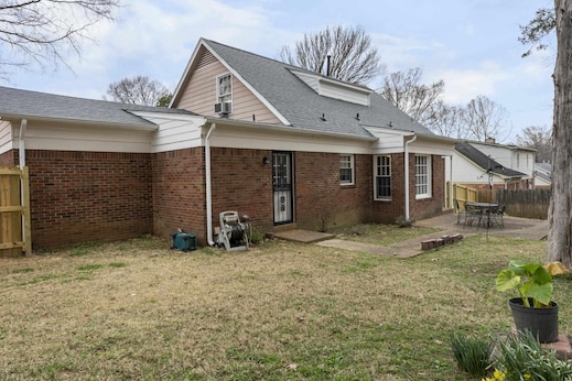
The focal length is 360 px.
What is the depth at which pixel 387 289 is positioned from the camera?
5.31m

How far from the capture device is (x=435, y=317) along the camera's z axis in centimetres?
415

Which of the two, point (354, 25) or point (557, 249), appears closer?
point (557, 249)

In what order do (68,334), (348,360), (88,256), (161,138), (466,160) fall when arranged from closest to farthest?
(348,360), (68,334), (88,256), (161,138), (466,160)

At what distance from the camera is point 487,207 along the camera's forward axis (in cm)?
1110

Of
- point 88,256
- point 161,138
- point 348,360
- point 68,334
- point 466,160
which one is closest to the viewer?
point 348,360

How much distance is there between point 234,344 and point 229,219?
5.24 metres

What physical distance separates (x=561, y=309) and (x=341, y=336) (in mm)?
2815

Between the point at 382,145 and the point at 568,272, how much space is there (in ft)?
25.6

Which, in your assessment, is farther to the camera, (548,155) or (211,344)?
(548,155)

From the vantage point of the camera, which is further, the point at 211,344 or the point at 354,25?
the point at 354,25

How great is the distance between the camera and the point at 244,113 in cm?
1289

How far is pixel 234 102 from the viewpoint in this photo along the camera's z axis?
1323 centimetres

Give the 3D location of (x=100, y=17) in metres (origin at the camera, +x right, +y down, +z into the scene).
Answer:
(-7.25, -6.80, 13.48)

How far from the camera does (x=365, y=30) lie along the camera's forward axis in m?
29.5

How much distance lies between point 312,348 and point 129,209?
24.9ft

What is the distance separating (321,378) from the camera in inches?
112

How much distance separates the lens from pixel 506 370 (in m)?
2.48

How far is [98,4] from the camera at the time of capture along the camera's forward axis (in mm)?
13341

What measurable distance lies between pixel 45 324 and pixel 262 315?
7.94 feet

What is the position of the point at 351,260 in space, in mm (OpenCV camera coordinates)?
(1306, 1404, 7291)

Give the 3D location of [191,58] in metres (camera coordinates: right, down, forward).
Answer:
(-3.93, -5.46, 14.43)

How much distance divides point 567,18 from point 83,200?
10161 millimetres
